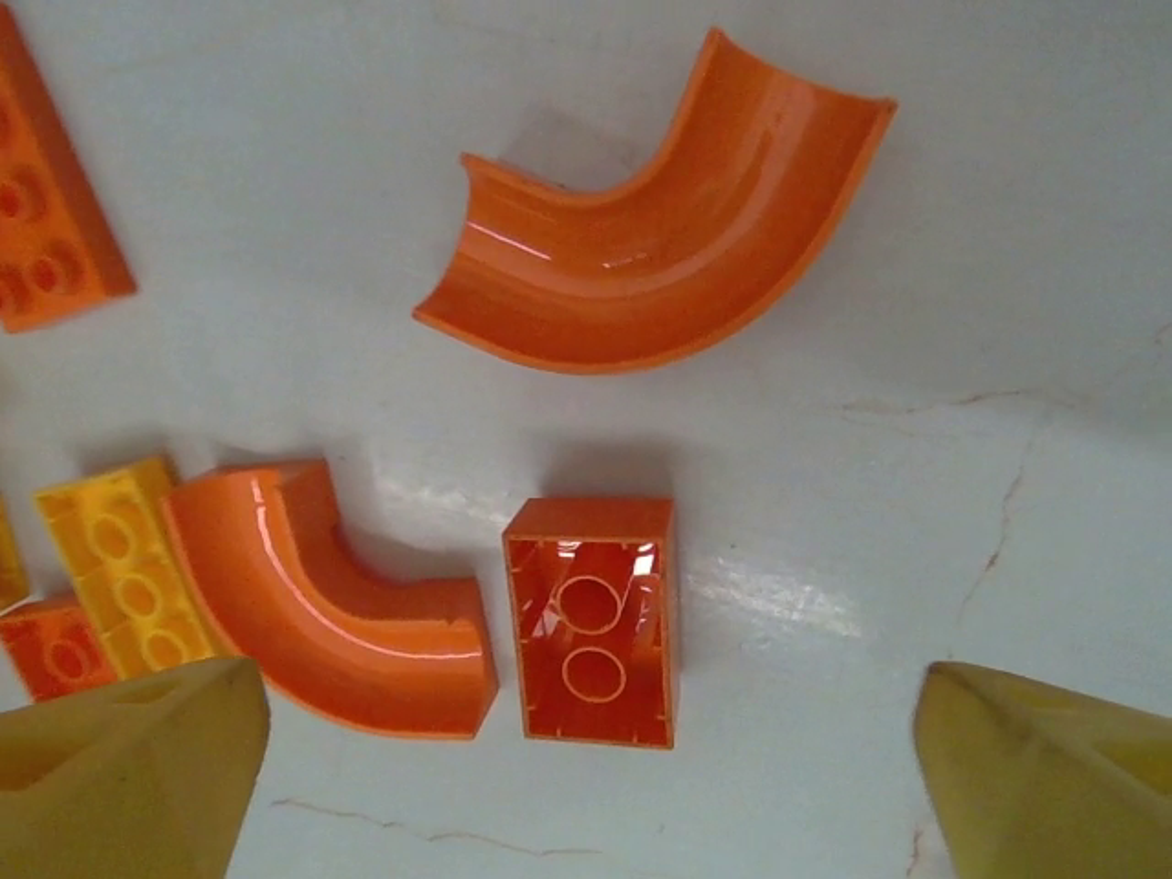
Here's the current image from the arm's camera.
> The small orange brick located at 590,621 length, in centimeters? Reply in plain English.
A ruler laid along the small orange brick located at 590,621 would read about 5.1 centimeters.
> What's the small orange brick located at 590,621's width, in centimeters? Reply in plain English.
The width of the small orange brick located at 590,621 is 3.2 centimeters.
> Tell me the distance between the camera and the desk located at 1026,367. Use centimeters. Reply in plain English.
The estimated depth of the desk located at 1026,367 from the camera is 13.3 centimeters.
> Say the depth of the small orange brick located at 590,621. Use centimeters. Reply in plain English.
The small orange brick located at 590,621 lies at roughly 14.3 centimeters from the camera.
> How far do you reckon the small orange brick located at 590,621 is from the desk located at 1026,367, in centimeters? Reply in plain English.
Going straight from the small orange brick located at 590,621 to the desk located at 1026,367 covers 9.5 centimeters.
